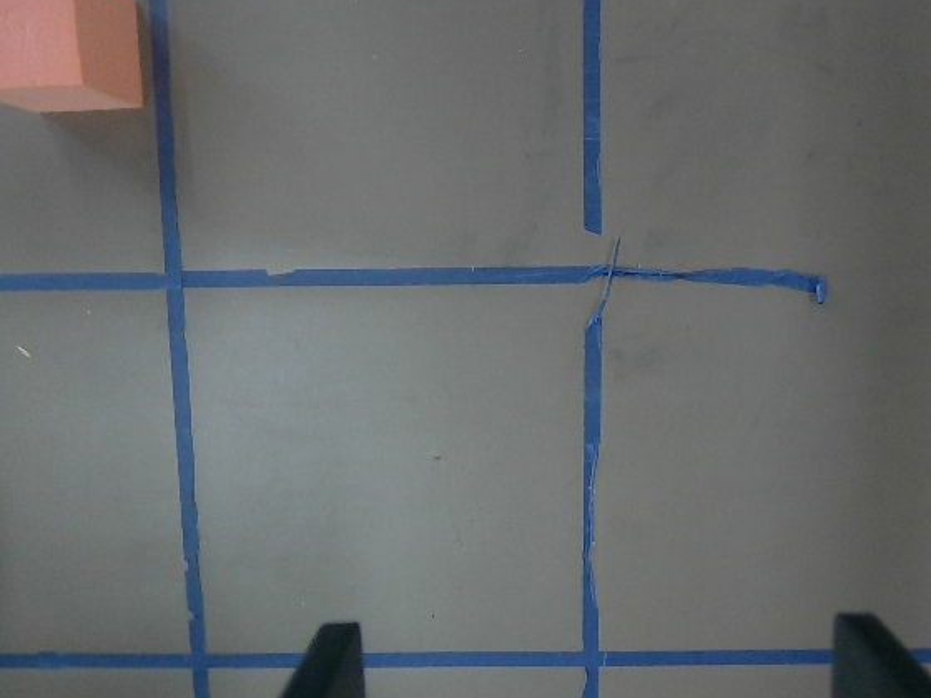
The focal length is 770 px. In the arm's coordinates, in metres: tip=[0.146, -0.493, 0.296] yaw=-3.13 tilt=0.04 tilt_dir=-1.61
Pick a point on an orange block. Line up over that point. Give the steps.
Orange block: at (68, 27)
Spot straight below the gripper: (559, 422)
Gap right in the picture ≈ -0.236 m
Gap up in the picture ≈ 0.208 m
Picture right, in the arm's axes = (cos(yaw), sin(yaw)) = (cos(-3.13), sin(-3.13)) = (-1.000, -0.012)
Picture up, in the arm's axes = (-sin(yaw), cos(yaw)) = (0.012, -1.000)
Move = gap right * picture right + gap up * picture up = -0.236 * (-1.000, -0.012) + 0.208 * (0.012, -1.000) = (0.238, -0.205) m
New position = tip + move = (0.146, -0.493) + (0.238, -0.205) = (0.384, -0.698) m
Distance to move = sqrt(0.238^2 + (-0.205)^2) = 0.314 m
Lined up before moving (within 0.02 m)? 0.314 >= 0.02, so no
